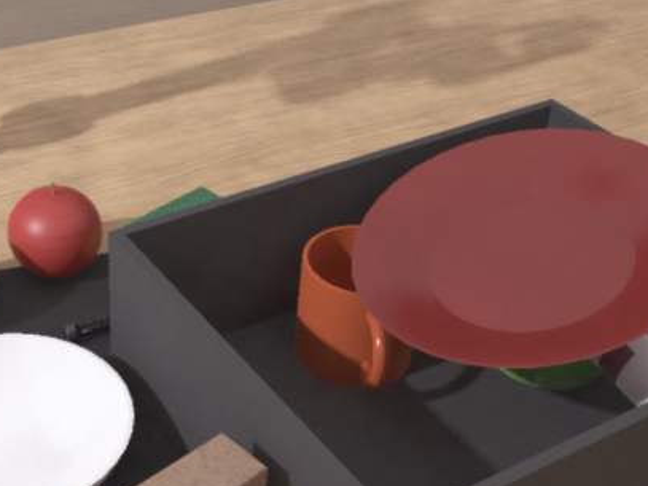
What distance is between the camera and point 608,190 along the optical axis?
0.824 meters

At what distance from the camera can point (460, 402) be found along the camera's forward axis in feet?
2.725

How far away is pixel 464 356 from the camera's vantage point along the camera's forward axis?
71.8cm

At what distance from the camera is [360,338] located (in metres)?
0.806

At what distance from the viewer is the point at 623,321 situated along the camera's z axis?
28.54 inches

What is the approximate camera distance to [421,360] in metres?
0.864

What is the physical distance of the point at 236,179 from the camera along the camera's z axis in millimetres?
1061

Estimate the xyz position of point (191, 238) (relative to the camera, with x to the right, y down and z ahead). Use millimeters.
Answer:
(-90, -3, 796)

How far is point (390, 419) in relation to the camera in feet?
2.653

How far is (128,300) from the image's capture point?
2.505 feet
